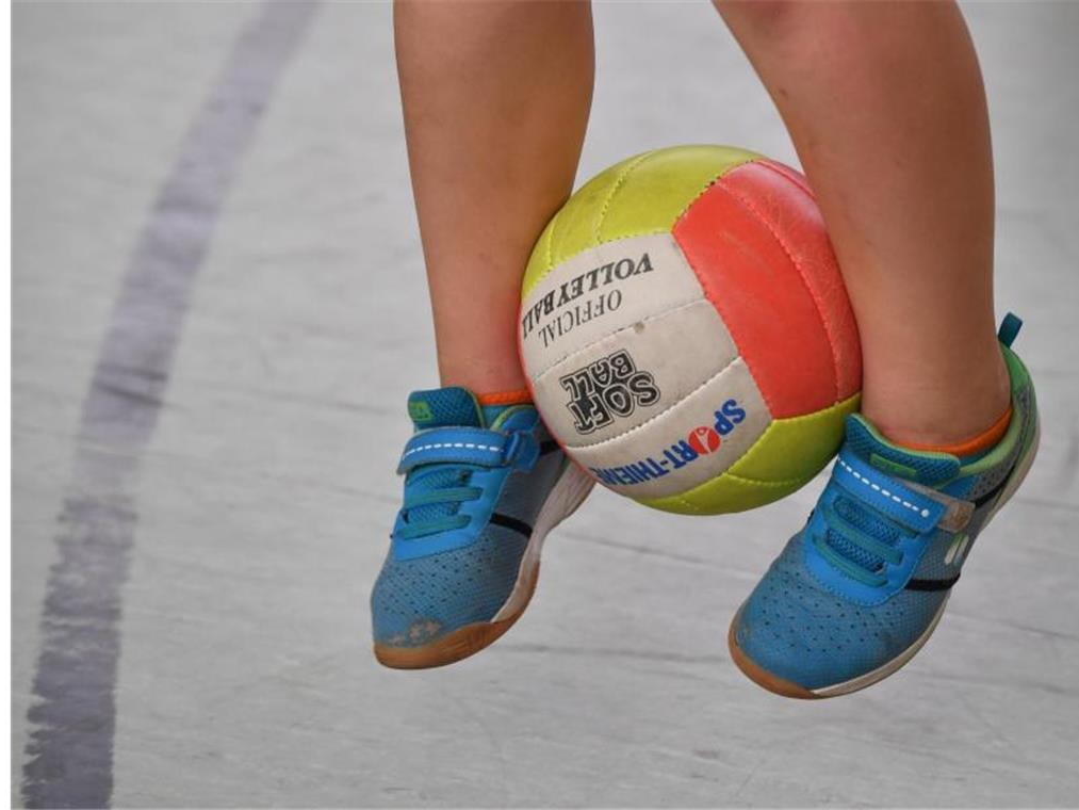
What is the true 3D distance from the blue sneaker at (879, 555) to the volleyball at (690, 331)? Reply in plain English.
Answer: Around 0.16 m, point to point.
Judging by the image, how wide do you think the volleyball is? Reply in plain English.
Answer: It's about 0.20 m across.
Tell me how wide the blue sneaker at (879, 555) is. Reply in plain English.
Answer: Just about 0.09 m.
Give me the depth of the volleyball. Reply in plain English.
Answer: Close to 1.45 m.
